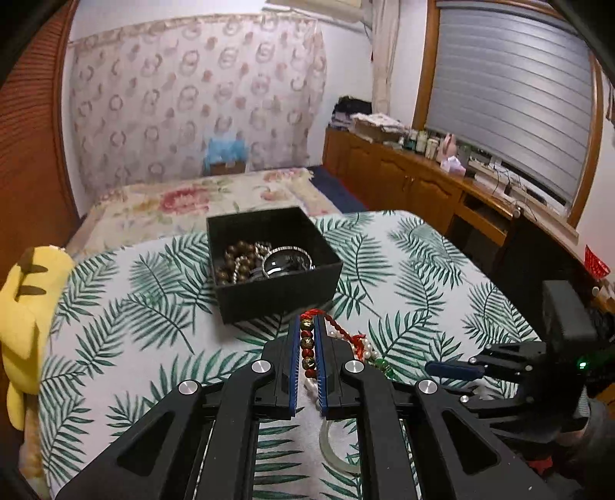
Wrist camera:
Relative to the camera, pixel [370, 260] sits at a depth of 34.1 centimetres.
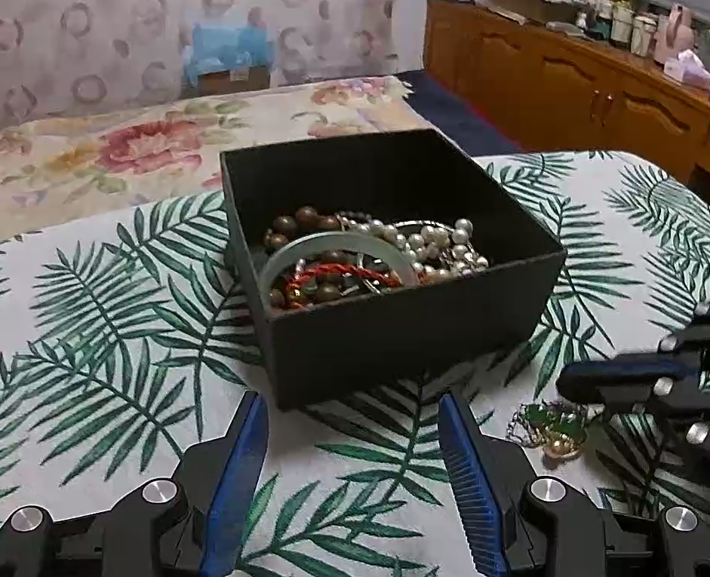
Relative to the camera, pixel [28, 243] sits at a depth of 25.4 centimetres.
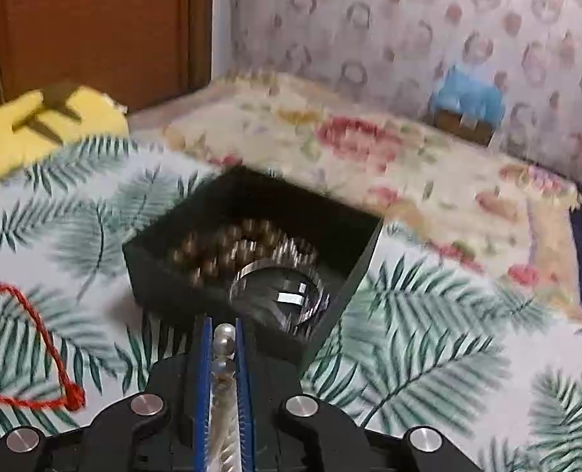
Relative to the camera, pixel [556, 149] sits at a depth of 169.7 centimetres.
